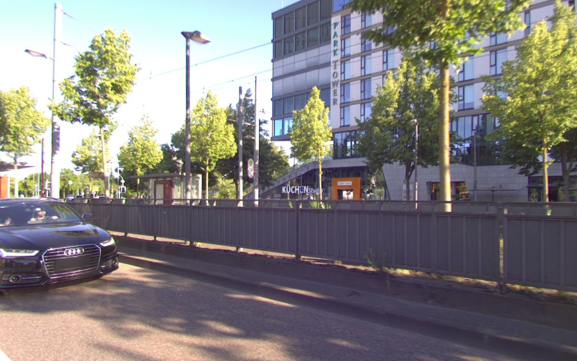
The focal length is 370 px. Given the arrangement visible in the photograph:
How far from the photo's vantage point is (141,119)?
3398 cm

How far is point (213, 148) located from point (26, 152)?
439 inches

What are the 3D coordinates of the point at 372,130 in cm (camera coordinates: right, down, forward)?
(649, -373, 2918)

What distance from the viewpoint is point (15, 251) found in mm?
6171

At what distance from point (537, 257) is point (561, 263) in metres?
0.21

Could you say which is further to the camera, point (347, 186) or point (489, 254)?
point (347, 186)

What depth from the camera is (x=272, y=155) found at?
4341 centimetres

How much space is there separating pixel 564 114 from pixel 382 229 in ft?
39.8

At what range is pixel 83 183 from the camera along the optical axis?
41.9 m

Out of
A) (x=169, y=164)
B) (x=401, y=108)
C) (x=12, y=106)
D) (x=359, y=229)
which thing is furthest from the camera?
(x=169, y=164)

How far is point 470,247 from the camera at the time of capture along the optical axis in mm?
4286

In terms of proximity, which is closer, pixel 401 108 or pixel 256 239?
pixel 256 239

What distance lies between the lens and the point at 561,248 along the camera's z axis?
3765mm

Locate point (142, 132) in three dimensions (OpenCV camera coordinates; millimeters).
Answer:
(-13376, -4215, 34171)

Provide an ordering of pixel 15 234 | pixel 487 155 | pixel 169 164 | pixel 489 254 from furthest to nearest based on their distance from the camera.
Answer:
pixel 169 164 → pixel 487 155 → pixel 15 234 → pixel 489 254

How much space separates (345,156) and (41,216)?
42.1m

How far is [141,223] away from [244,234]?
362cm

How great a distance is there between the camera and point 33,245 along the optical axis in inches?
248

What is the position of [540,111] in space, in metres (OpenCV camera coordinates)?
(9.22, -2.45, 13.92)

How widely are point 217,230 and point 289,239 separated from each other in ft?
5.84

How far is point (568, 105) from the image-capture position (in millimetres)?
13289

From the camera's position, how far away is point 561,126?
13532 millimetres

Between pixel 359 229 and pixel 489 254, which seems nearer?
pixel 489 254
